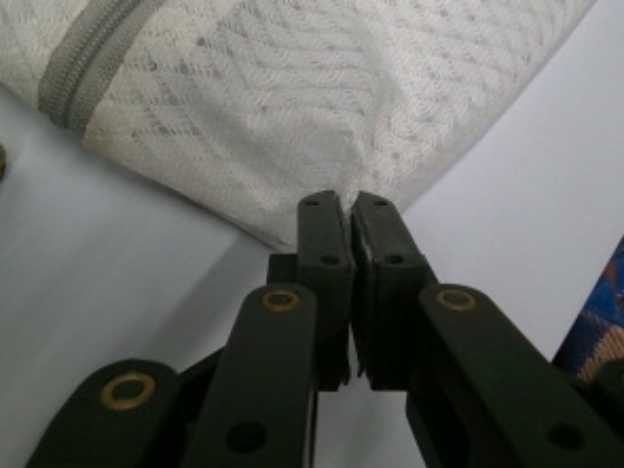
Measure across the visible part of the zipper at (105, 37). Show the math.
Real size ≈ 1.2 cm
Endpoints: (77, 18), (125, 51)
Size in pixels = √((125 - 77)² + (51 - 18)²) = 58 px
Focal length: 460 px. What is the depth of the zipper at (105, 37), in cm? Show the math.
Distance from the camera = focal length · real size / size in pixels = 460 · 1.2 / 58 = 9.5 cm
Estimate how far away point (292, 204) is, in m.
0.10
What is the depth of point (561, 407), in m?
0.05
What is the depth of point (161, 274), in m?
0.11
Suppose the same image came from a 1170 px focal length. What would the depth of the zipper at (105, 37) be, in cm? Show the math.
Distance from the camera = focal length · real size / size in pixels = 1170 · 1.2 / 58 = 24.2 cm
